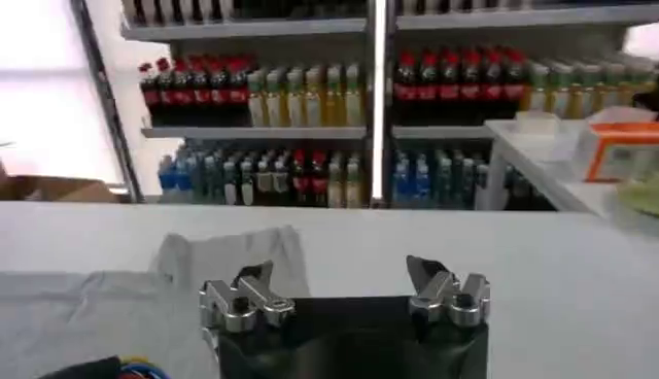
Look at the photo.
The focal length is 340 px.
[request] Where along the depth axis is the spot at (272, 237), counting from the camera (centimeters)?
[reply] I'd estimate 47.3 centimeters.
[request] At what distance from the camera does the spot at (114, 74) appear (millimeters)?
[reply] That's 1935 millimeters.
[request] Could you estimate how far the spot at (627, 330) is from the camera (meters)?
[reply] Roughly 0.317 meters from the viewpoint.
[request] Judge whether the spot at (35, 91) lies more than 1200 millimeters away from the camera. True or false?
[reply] True.
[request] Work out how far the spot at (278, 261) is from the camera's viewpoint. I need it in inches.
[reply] 16.7 inches or so.
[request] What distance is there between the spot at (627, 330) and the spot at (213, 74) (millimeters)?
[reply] Close to 1316 millimeters.
